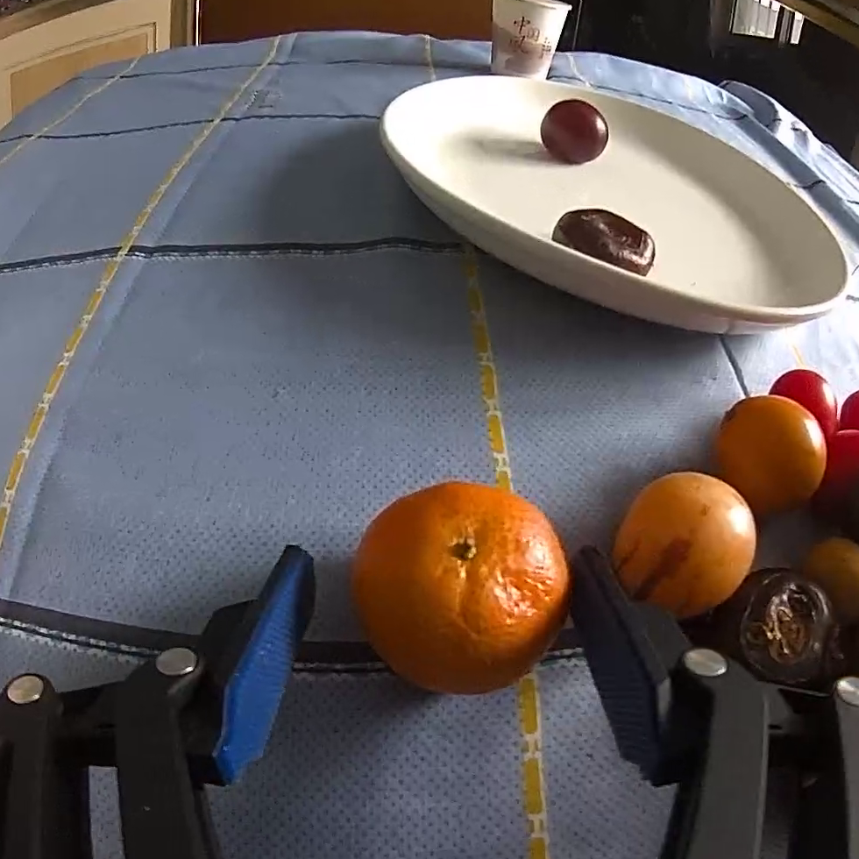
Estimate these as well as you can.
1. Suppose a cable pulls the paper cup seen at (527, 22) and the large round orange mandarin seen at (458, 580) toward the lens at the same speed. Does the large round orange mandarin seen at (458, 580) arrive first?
Yes.
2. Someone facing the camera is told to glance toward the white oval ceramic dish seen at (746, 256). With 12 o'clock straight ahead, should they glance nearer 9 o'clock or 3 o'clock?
9 o'clock.
